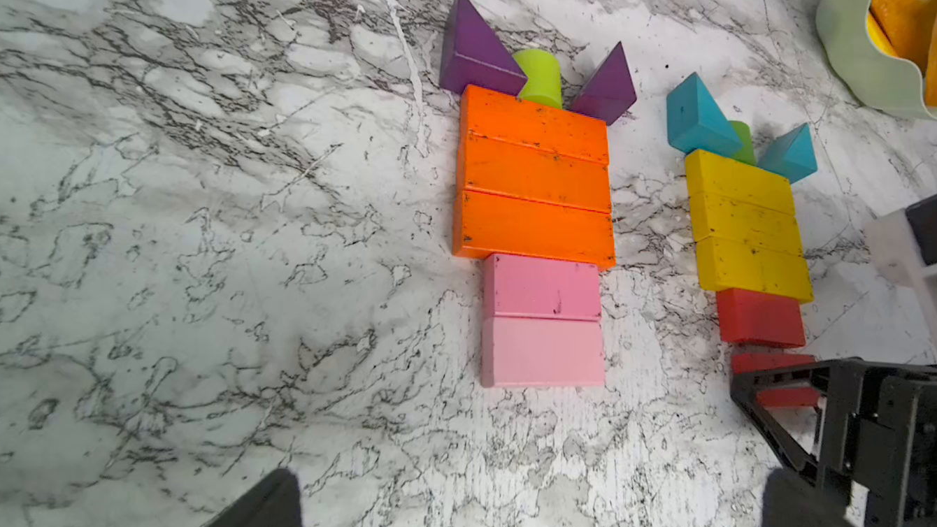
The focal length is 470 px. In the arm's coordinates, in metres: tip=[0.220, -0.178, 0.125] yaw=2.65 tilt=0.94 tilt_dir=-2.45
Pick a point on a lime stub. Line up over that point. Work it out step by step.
Lime stub: pixel (539, 78)
Spot straight below the gripper: (391, 456)
Error right in the picture ≈ 0.062 m
Error up in the picture ≈ 0.184 m
Picture right, in the arm's axes = (cos(yaw), sin(yaw)) = (cos(2.65), sin(2.65)) = (-0.882, 0.472)
Picture up, in the arm's axes = (-sin(yaw), cos(yaw)) = (-0.472, -0.882)
Move = error right · picture right + error up · picture up = 0.062 · (-0.882, 0.472) + 0.184 · (-0.472, -0.882) = (-0.142, -0.133) m
Goal = tip + move = (0.220, -0.178) + (-0.142, -0.133) = (0.078, -0.311) m
Length of the move = √((-0.142)² + (-0.133)²) = 0.195 m
Lined up before moving (within 0.02 m)? 0.195 ≥ 0.02, so no
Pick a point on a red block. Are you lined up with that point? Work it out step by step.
Red block: pixel (759, 317)
Spot straight below the gripper: (391, 456)
Error right in the picture ≈ 0.214 m
Error up in the picture ≈ 0.068 m
Picture right, in the arm's axes = (cos(yaw), sin(yaw)) = (cos(2.65), sin(2.65)) = (-0.882, 0.472)
Picture up, in the arm's axes = (-sin(yaw), cos(yaw)) = (-0.472, -0.882)
Move = error right · picture right + error up · picture up = 0.214 · (-0.882, 0.472) + 0.068 · (-0.472, -0.882) = (-0.221, 0.041) m
Goal = tip + move = (0.220, -0.178) + (-0.221, 0.041) = (-0.001, -0.137) m
Length of the move = √((-0.221)² + 0.041²) = 0.225 m
Lined up (within 0.02 m)? 0.225 ≥ 0.02, so no
